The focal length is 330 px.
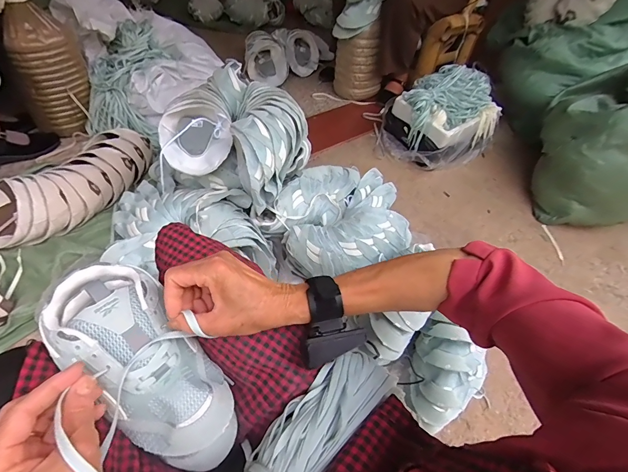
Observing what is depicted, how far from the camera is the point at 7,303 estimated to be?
69.4cm

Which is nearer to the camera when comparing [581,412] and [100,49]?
[581,412]

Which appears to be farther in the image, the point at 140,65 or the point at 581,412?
the point at 140,65

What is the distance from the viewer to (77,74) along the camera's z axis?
41.08 inches

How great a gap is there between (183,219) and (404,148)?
0.830m

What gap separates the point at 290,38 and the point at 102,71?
84.9cm

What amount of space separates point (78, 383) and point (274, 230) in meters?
0.604

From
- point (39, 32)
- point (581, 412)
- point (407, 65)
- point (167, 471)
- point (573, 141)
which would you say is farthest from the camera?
point (407, 65)

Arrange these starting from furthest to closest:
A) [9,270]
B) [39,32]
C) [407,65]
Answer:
[407,65] → [39,32] → [9,270]

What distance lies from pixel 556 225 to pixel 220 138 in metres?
1.123

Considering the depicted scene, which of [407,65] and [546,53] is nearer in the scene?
[546,53]

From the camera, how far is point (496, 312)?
0.299 meters

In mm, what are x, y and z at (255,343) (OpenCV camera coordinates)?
(-64, 117, 363)

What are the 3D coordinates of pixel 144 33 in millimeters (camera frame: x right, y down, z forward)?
(-591, -703, 1157)

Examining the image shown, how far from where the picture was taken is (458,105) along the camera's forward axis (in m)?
1.206

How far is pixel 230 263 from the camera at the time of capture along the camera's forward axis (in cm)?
32.9

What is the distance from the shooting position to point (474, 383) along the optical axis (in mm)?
698

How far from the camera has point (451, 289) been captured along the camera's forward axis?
33.7cm

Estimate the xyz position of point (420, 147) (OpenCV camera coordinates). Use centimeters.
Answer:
(38.4, -31.7, 119.6)

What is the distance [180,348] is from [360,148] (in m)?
1.052

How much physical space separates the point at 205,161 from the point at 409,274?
596 mm

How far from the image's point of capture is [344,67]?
1.349 meters

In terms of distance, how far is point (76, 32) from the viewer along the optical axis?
1133 mm
